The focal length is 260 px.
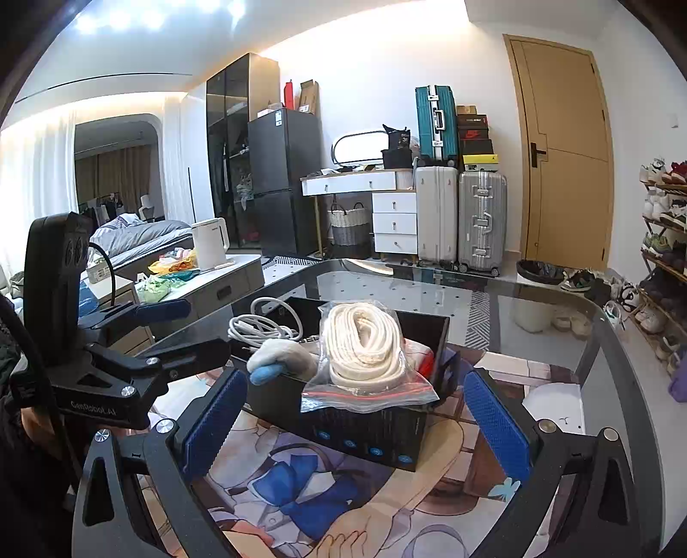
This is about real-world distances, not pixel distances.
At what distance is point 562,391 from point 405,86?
8.280 feet

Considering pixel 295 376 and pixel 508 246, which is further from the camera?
pixel 508 246

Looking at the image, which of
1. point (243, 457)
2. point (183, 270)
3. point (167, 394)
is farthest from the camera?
point (183, 270)

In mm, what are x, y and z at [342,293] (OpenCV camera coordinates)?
(-28, -7, 518)

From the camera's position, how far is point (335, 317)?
201 mm

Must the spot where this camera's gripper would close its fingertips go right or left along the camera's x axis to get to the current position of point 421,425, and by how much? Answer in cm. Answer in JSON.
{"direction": "right", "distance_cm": 3.8}

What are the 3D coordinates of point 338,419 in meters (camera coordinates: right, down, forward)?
(-0.012, 0.084, 0.168)

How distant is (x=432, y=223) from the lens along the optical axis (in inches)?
70.73

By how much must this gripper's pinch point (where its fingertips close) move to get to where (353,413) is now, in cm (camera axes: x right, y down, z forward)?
(-0.3, 3.9, 3.1)

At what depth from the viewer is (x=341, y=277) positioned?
603 mm

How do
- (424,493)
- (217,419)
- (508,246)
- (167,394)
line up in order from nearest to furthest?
(217,419)
(424,493)
(167,394)
(508,246)

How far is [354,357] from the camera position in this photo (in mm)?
168

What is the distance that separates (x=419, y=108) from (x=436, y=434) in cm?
200.2

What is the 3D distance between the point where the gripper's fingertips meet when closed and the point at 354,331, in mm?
58

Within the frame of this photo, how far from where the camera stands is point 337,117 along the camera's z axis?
2.15 m

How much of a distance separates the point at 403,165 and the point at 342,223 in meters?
0.69

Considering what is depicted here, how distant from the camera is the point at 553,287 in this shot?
0.91 meters

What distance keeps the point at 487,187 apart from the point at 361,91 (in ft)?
5.01

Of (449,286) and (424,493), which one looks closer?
(424,493)

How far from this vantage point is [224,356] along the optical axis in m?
0.14

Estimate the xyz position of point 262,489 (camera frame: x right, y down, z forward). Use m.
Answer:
(-0.072, 0.146, 0.152)

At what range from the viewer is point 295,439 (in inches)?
7.88

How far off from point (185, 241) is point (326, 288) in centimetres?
162.4

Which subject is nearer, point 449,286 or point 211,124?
point 449,286

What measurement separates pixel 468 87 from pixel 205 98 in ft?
9.62

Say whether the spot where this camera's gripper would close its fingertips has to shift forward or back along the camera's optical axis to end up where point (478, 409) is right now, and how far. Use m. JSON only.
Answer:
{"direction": "back", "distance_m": 0.038}

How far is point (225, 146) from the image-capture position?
2.33m
